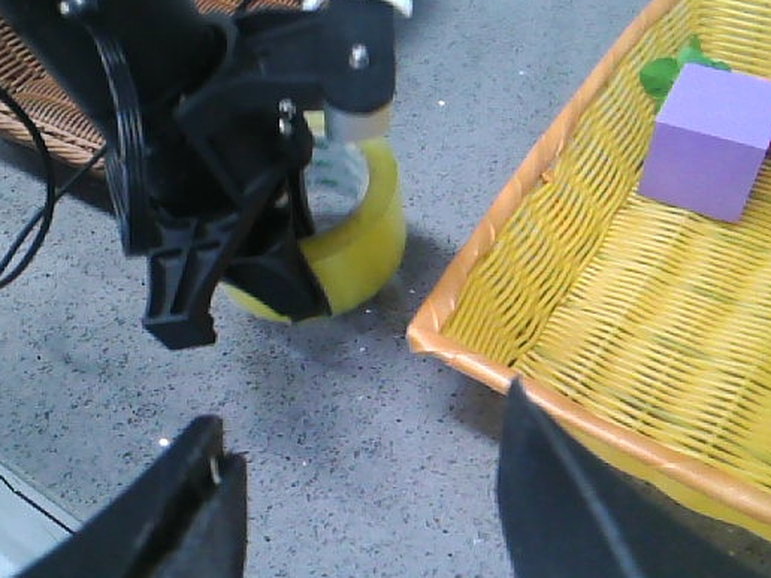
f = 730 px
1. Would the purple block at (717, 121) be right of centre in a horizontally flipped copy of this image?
no
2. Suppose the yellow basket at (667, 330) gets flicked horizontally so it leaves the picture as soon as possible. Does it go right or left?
right
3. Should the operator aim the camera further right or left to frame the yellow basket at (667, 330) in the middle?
right
